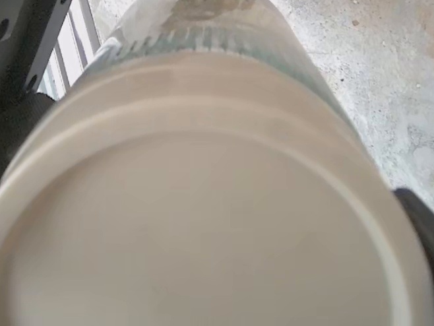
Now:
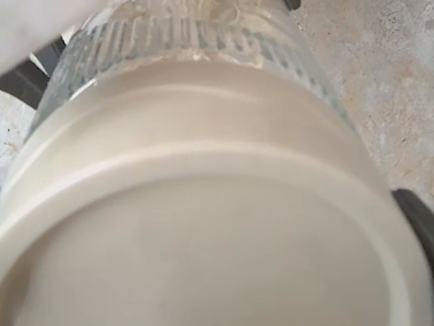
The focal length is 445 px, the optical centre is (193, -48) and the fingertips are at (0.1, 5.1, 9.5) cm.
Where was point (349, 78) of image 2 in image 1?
[427, 21]
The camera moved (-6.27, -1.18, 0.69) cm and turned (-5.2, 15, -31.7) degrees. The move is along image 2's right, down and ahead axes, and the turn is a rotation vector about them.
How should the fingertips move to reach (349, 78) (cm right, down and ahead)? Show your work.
Match in image 1: (427, 21)
Lens distortion: small
Corrected for the turn = (427, 21) rotated by (5.2, -15, 31.7) degrees = (244, 50)
Shift in x = 244 - 349 = -105 px
Pixels from centre = 244 - 193 = 51 px
Depth = (focal length * move right - pixels from centre * move ahead) / shift = (445 * (-6.27) - 51 * 0.69) / (-105) = (-2790.15 - 35.19) / (-105) = -2825.34 / (-105) = 26.9 cm
Right of the camera ~ 9.5 cm
Down from the camera ~ 7.1 cm
From the fingertips = (right, down, depth) - fingertips = (9.5, 7.1, 26.9) - (0.1, 5.1, 9.5) = (9.4, 2.0, 17.4) cm
Between the fingers? no
